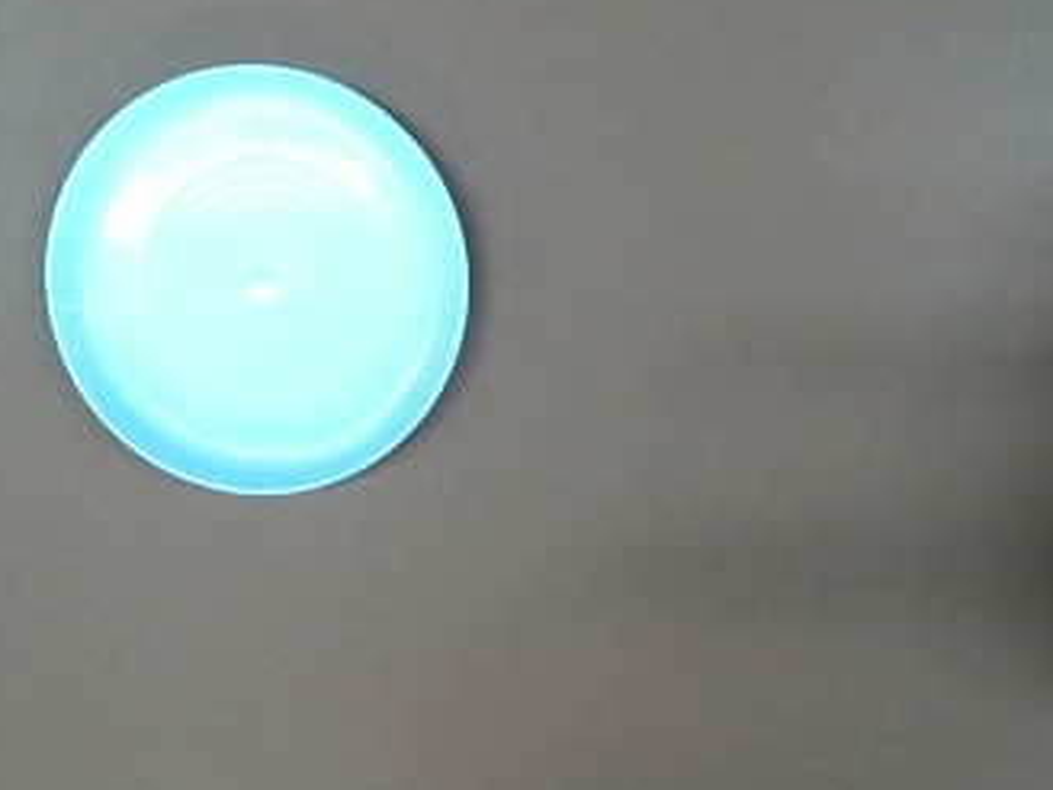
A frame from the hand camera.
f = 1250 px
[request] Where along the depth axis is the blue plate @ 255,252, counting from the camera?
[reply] Roughly 55 centimeters from the viewpoint.
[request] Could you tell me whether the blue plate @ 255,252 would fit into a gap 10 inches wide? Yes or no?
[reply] yes
